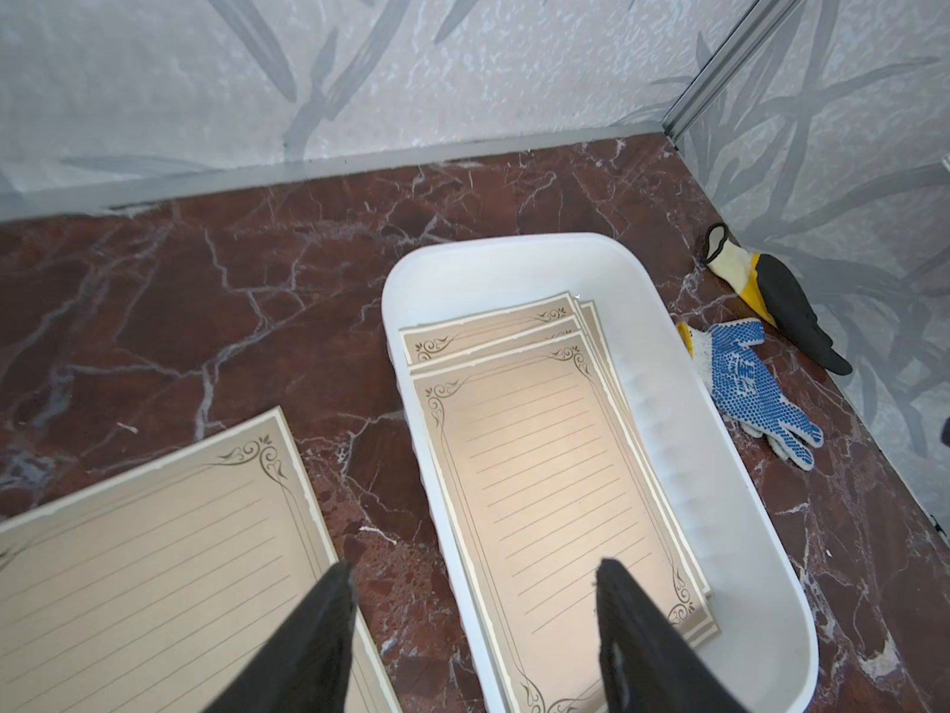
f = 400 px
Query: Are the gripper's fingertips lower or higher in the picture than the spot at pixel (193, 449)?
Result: lower
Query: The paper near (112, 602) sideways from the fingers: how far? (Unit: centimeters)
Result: left by 19.7 cm
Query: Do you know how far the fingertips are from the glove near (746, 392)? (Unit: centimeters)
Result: 45.0 cm
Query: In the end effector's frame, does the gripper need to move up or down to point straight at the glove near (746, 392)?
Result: down
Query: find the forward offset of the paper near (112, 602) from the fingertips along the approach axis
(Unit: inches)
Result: 2.9 in
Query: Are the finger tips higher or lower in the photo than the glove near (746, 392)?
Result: lower
